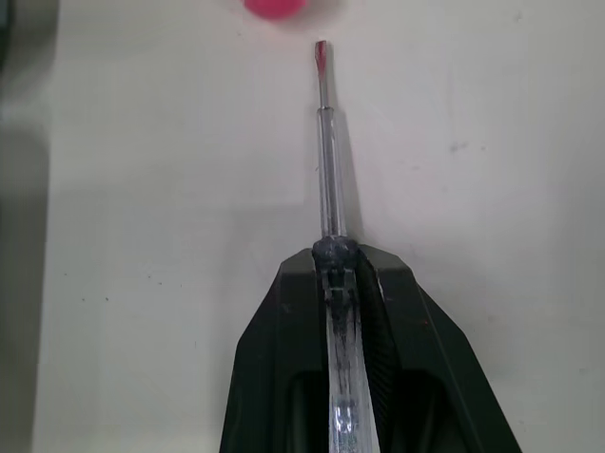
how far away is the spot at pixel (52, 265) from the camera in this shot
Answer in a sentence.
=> The spot at pixel (52, 265) is at a depth of 11.4 cm.
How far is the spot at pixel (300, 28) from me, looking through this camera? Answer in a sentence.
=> The spot at pixel (300, 28) is at a depth of 11.6 cm.
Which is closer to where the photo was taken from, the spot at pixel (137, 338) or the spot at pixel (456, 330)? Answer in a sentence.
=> Comparing the spot at pixel (137, 338) with the spot at pixel (456, 330), the nearer to the camera is the spot at pixel (456, 330).
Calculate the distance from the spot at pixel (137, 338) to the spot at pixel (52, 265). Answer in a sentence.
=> A string stretched from the spot at pixel (137, 338) to the spot at pixel (52, 265) would measure 3.6 cm.
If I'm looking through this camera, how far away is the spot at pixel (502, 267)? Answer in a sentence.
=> The spot at pixel (502, 267) has a depth from the camera of 9.9 cm.
